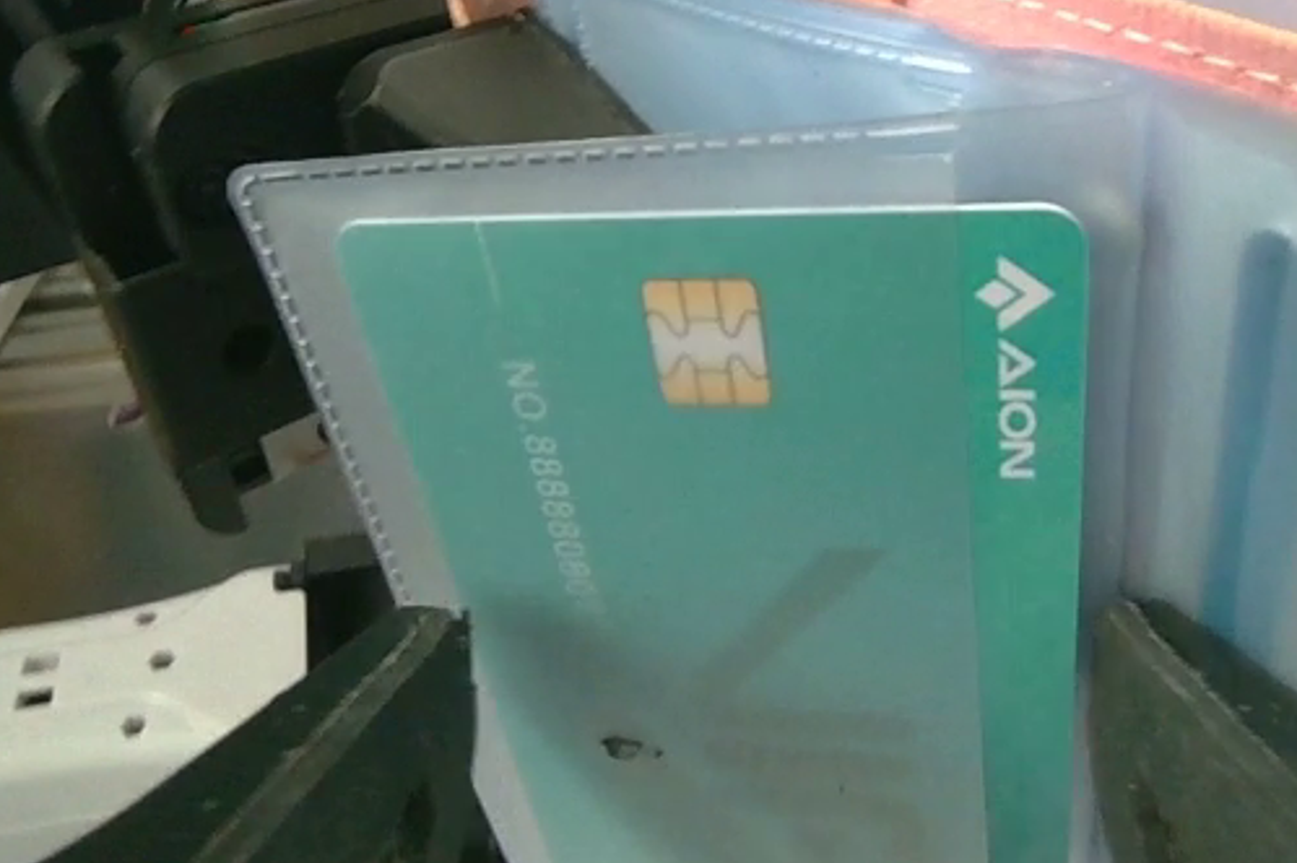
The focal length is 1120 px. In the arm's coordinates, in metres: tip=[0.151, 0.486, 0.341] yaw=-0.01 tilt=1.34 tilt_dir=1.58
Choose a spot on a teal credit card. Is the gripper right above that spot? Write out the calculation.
Teal credit card: pixel (739, 406)
Where the gripper would land: (794, 664)
Gap right in the picture ≈ -0.001 m
Gap up in the picture ≈ 0.005 m
Picture right, in the arm's axes = (cos(yaw), sin(yaw)) = (cos(-0.01), sin(-0.01)) = (1.000, -0.010)
Picture up, in the arm's axes = (-sin(yaw), cos(yaw)) = (0.010, 1.000)
Move = gap right × picture right + gap up × picture up = -0.001 × (1.000, -0.010) + 0.005 × (0.010, 1.000) = (-0.001, 0.005) m
Target = tip + move = (0.151, 0.486) + (-0.001, 0.005) = (0.150, 0.491) m
Length of the move = √((-0.001)² + 0.005²) = 0.005 m
Lined up (within 0.02 m)? 0.005 < 0.02, so yes
